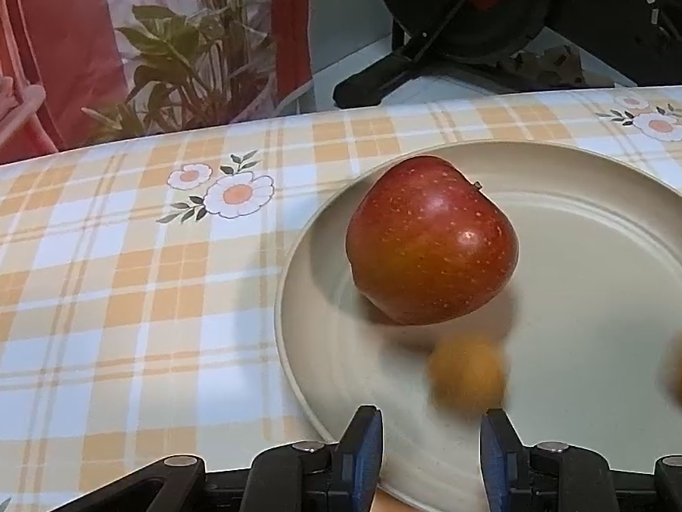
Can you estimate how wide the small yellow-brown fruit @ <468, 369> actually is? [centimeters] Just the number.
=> 2.8
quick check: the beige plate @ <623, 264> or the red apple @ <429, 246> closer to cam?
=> red apple
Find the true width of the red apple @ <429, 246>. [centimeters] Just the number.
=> 5.9
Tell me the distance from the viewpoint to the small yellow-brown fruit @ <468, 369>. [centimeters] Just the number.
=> 19.8
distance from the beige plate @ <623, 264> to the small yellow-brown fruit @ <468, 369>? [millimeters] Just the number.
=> 104
